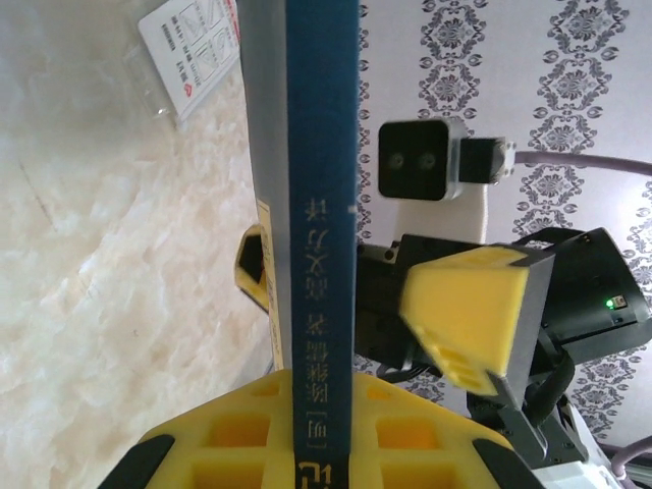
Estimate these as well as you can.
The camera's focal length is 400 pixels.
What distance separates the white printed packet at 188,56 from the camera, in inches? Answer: I'd say 12.5 in.
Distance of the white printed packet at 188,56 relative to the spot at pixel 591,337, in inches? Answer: Looks like 13.6 in.
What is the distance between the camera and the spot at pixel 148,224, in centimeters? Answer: Approximately 29.8 cm.
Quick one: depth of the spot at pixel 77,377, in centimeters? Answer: The spot at pixel 77,377 sits about 24.7 cm away.
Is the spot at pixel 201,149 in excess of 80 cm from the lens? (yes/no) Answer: No.
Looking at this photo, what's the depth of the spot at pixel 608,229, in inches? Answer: Roughly 19.0 in.
